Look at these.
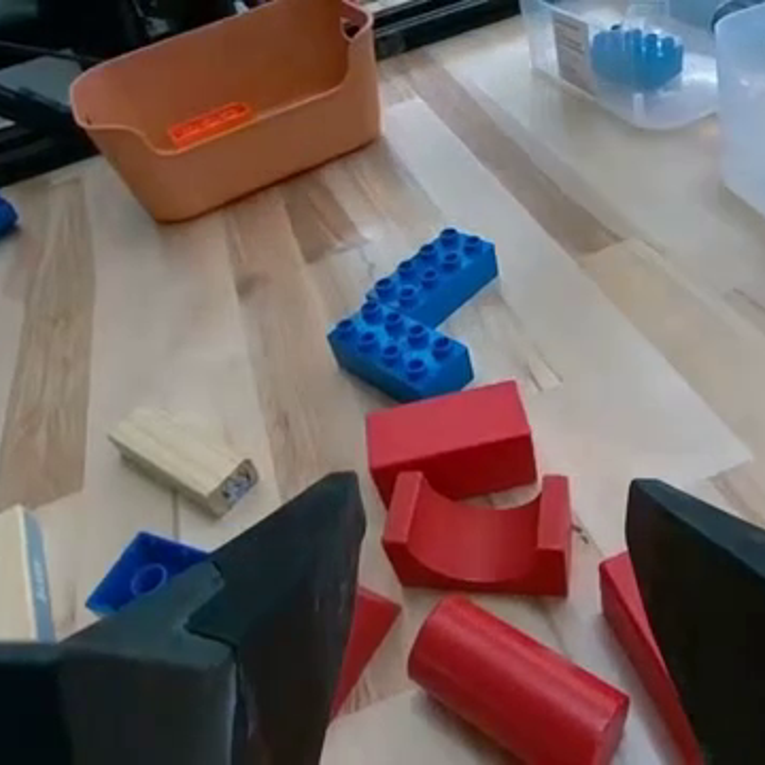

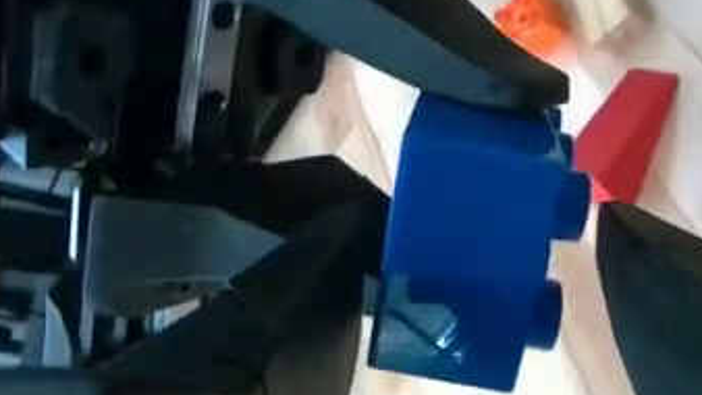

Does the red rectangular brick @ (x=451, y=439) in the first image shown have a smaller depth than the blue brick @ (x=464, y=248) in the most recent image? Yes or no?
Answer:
No.
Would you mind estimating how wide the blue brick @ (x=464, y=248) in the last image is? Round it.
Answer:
Roughly 1 in.
